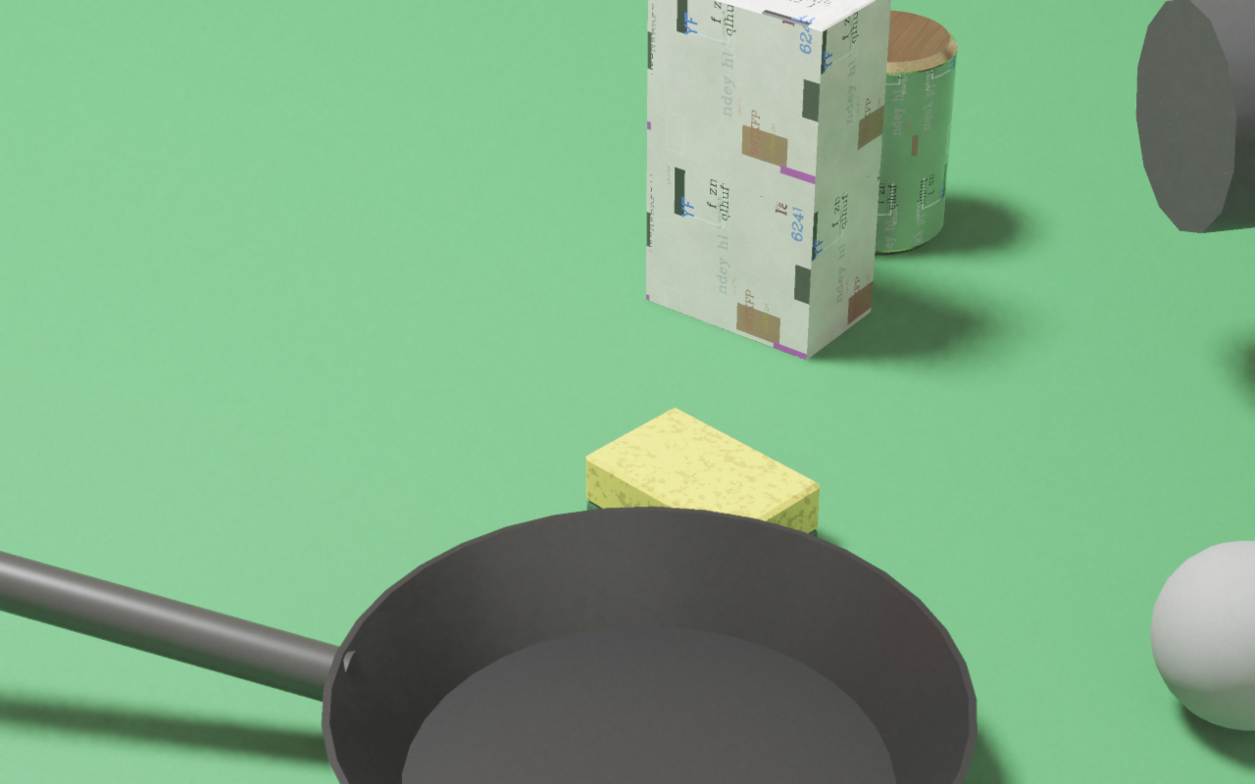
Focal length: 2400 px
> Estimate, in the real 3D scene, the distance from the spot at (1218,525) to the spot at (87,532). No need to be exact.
Roughly 19 in.
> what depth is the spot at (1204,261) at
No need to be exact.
Estimated at 49 in.
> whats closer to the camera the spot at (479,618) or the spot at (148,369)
I'd say the spot at (479,618).
